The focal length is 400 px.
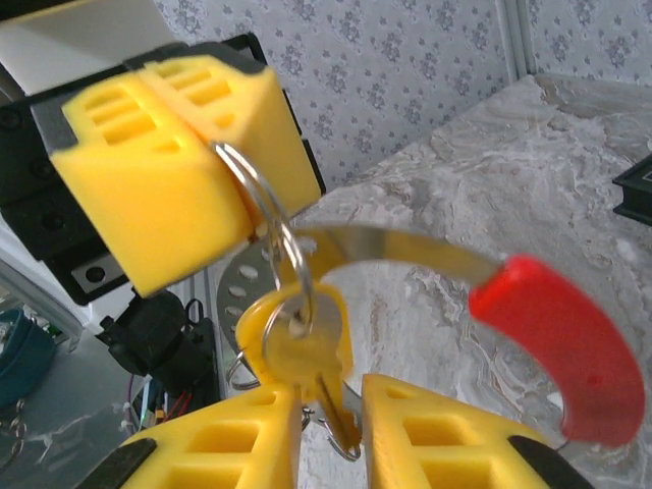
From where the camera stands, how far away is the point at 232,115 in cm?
7.7

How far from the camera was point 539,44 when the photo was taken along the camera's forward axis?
74.6cm

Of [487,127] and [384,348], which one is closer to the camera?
[384,348]

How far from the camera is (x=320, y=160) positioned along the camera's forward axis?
778 mm

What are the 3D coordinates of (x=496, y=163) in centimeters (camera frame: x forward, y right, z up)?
(59.2, 25.3, 12.2)

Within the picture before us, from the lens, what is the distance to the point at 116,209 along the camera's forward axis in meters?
0.074

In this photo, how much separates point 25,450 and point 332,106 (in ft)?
2.381

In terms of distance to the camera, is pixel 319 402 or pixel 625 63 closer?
pixel 319 402

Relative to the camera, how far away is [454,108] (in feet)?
2.664

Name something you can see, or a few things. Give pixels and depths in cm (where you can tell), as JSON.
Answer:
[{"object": "keyring", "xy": [303, 344]}, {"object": "key", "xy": [326, 349], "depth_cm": 8.8}]

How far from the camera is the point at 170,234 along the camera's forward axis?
7.4 cm

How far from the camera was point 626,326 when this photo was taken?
0.339 m

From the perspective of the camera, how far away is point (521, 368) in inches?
13.83

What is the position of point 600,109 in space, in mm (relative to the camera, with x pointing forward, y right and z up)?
(582, 404, 200)

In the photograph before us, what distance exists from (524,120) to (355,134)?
11.69 inches

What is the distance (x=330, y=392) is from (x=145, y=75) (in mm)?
96

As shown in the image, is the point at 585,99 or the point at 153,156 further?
the point at 585,99

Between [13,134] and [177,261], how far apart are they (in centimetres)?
7.8
